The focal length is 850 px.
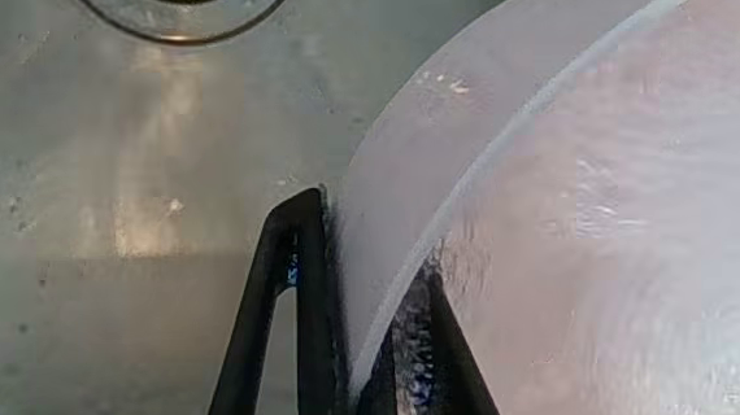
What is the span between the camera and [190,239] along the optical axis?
368 millimetres

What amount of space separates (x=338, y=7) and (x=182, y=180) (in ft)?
0.325

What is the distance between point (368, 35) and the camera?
37.6 centimetres

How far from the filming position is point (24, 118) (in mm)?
322

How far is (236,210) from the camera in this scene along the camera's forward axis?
37.3 centimetres

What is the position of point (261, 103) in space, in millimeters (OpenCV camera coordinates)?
(-47, -45, 363)

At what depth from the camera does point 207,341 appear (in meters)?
0.383

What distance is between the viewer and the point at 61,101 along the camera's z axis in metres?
0.327

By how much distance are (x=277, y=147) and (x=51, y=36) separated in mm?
106

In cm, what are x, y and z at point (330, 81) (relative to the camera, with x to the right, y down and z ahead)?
(-1.8, -5.5, 37.4)

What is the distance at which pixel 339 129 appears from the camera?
383 millimetres

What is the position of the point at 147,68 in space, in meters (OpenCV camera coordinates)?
(-0.090, -0.057, 0.338)

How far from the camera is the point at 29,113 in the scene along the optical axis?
323 millimetres

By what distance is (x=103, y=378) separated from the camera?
0.364 meters
